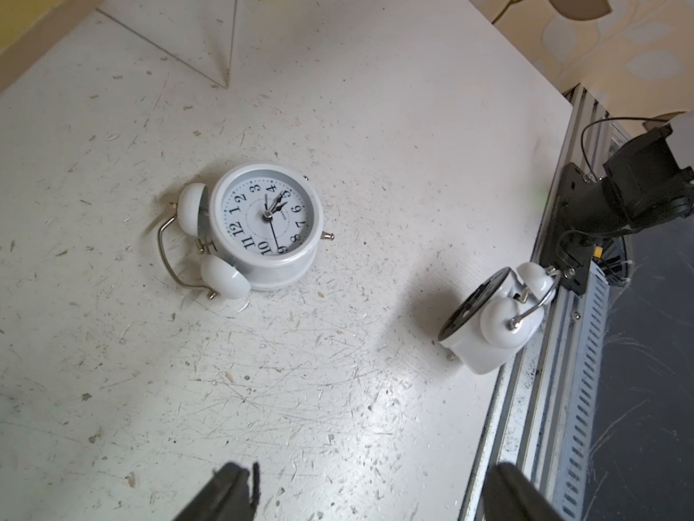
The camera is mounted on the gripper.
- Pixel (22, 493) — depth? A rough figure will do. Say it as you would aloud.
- Eight inches.
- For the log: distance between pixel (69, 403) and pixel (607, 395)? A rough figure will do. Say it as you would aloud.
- Twenty inches.
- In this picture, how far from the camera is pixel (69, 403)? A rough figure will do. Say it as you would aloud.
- Nine inches.
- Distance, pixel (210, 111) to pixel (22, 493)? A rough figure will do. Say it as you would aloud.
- Eleven inches.
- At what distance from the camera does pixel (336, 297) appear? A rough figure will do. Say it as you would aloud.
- Twelve inches.
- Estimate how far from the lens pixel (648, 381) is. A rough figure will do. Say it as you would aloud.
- Seventeen inches.
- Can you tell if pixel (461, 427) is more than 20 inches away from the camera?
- No.
